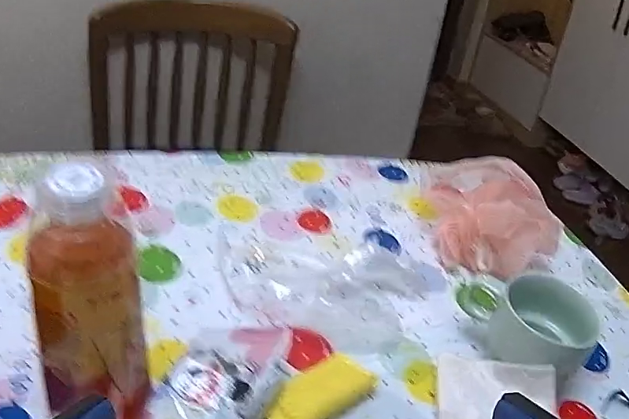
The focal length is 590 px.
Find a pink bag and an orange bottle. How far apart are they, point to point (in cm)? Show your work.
Pink bag: at (497, 226), depth ≈ 52.7 cm
Orange bottle: at (81, 254), depth ≈ 27.4 cm
Gap across the image ≈ 28.8 cm
Depth gap = 52.7 - 27.4 = 25.3 cm
Straight-line distance = √(gap across the image² + depth gap²) = √(28.8² + 25.3²) = 38.3 cm
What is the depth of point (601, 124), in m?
2.242
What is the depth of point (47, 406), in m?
0.367
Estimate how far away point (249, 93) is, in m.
1.254
